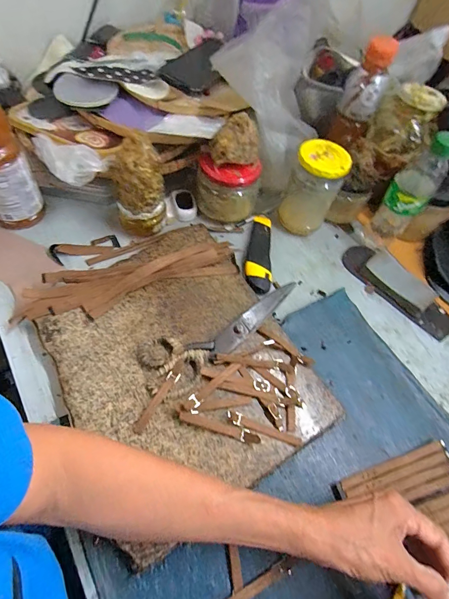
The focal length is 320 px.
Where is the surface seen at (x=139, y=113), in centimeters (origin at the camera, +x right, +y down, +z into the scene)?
(-13.5, -29.7, 51.7)

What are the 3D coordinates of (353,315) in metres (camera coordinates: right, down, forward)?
(0.182, 0.022, 0.457)

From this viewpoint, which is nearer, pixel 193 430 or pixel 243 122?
pixel 193 430

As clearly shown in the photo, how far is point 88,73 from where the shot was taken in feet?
1.573

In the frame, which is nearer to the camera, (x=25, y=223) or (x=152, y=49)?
(x=25, y=223)

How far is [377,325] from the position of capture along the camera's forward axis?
1.504 ft

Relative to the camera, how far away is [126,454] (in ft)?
0.878

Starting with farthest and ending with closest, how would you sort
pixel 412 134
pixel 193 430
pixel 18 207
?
pixel 412 134 > pixel 18 207 > pixel 193 430

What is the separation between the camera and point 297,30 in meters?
0.470

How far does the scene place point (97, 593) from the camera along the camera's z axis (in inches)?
11.22

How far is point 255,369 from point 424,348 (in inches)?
9.73

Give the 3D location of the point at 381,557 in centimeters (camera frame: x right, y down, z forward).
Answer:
(12.0, 19.7, 24.9)

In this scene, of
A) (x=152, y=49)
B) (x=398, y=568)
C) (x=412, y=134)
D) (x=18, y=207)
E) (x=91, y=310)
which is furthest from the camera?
(x=152, y=49)

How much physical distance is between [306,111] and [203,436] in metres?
0.609

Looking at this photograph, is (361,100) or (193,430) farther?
(361,100)

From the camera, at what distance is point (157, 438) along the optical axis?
0.332 meters

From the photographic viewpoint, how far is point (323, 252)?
520mm

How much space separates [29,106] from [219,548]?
0.638m

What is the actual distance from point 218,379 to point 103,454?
0.138 metres

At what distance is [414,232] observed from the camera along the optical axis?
0.539 metres

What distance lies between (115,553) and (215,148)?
18.48 inches

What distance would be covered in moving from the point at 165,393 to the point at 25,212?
12.72 inches

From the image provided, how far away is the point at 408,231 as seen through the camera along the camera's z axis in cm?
53.8
